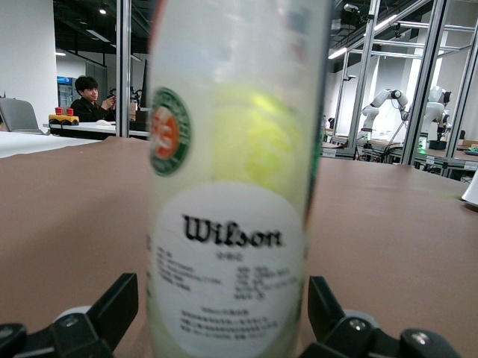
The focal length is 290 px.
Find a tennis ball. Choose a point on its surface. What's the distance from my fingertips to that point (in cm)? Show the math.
Where the fingertips would meet: pixel (223, 291), depth ≈ 16.4 cm
Tennis ball: pixel (258, 141), depth ≈ 9.5 cm
Forward = object depth - fingertip depth = 9.5 - 16.4 = -6.9 cm
Right of the fingertips ≈ 1.6 cm
Down from the fingertips ≈ -7.6 cm
Distance = √(forward² + right² + down²) = √((-6.9)² + 1.6² + (-7.6)²) = 10.4 cm
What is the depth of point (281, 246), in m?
0.104
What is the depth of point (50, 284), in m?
0.205
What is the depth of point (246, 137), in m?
0.094
